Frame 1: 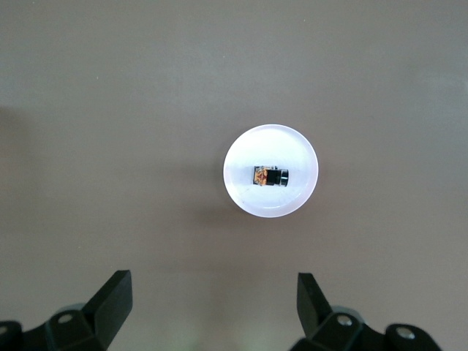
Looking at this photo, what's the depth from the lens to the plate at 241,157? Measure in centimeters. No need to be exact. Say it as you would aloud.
Fifty-six centimetres
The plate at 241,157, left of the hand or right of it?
Right
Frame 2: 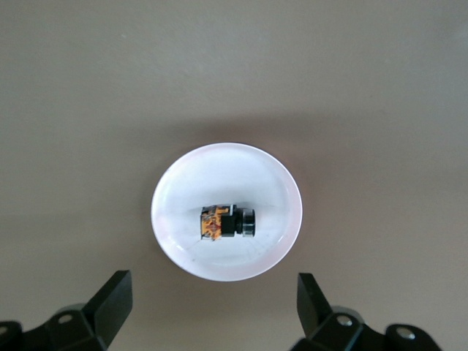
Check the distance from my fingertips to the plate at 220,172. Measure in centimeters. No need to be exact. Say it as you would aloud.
Twenty centimetres
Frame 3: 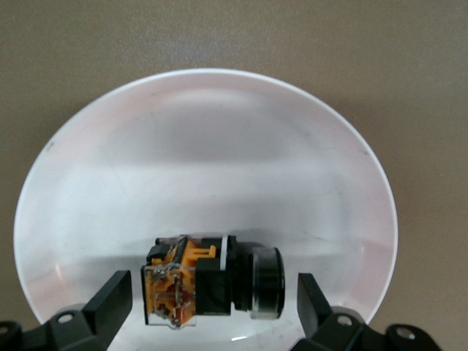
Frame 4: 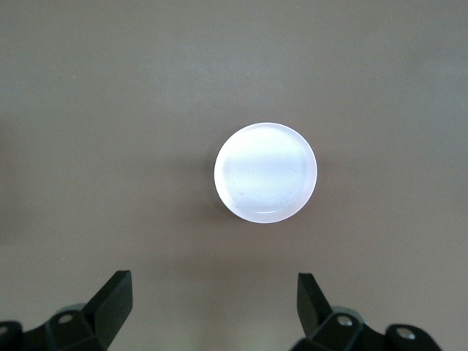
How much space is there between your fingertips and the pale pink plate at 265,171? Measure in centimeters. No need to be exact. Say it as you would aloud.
Thirty-seven centimetres
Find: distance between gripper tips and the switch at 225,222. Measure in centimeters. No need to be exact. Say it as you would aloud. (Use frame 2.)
Seventeen centimetres
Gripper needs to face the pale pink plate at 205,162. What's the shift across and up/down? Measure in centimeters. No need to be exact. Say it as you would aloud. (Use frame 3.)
Zero centimetres to the left; seven centimetres up
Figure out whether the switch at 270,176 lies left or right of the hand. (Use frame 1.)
Right
